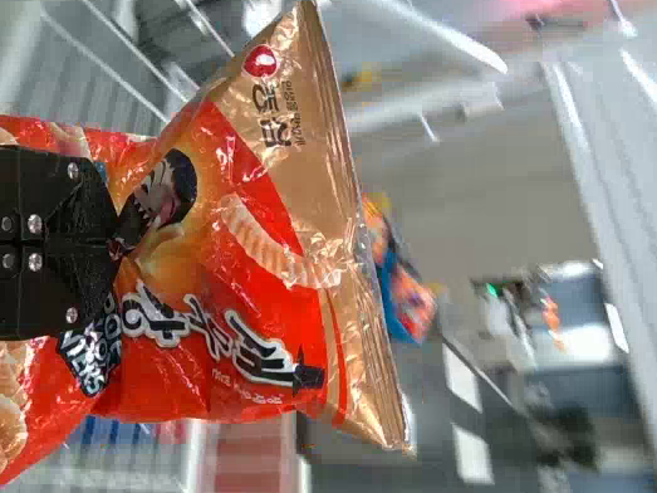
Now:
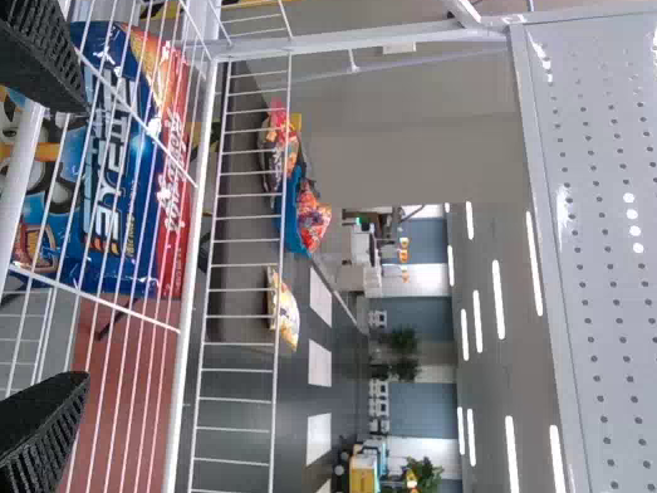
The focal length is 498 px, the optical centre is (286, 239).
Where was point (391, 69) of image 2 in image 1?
[477, 133]
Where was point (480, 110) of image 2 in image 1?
hidden
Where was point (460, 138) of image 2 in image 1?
[573, 190]
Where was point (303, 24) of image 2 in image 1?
hidden
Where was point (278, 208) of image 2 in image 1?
hidden
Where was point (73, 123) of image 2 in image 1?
hidden
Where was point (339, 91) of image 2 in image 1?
[424, 164]
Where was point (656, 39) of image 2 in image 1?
out of view
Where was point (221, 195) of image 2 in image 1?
hidden
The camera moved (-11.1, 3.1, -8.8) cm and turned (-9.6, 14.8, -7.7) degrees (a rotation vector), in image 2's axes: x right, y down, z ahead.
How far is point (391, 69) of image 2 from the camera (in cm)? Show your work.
Same point in image 1: (477, 133)
Lens distortion: small
With the camera's turn undone = (477, 133) rotated by (9.6, -14.8, 7.7) degrees = (363, 70)
Parallax in x = 363 - 391 = -28 px
Pixels from centre = 363 - 286 = 77 px
Depth = (focal length * move right - pixels from centre * move ahead) / parallax = (498 * (-11.1) - 77 * (-8.8)) / (-28) = (-5527.8 - (-677.6)) / (-28) = -4850.2 / (-28) = 173.2 cm
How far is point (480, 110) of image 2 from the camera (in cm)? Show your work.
Same point in image 1: hidden, so can't triangulate
Estimated depth ~ 165.3 cm
